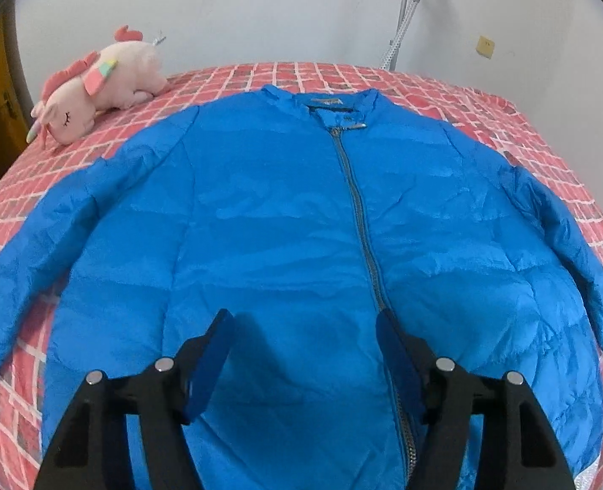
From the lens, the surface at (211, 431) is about 9.1 centimetres away.
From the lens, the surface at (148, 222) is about 16.4 centimetres away.
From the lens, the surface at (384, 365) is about 11.6 centimetres away.
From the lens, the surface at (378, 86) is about 41.9 centimetres away.
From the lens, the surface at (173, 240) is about 15.7 centimetres away.
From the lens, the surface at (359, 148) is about 24.2 centimetres away.
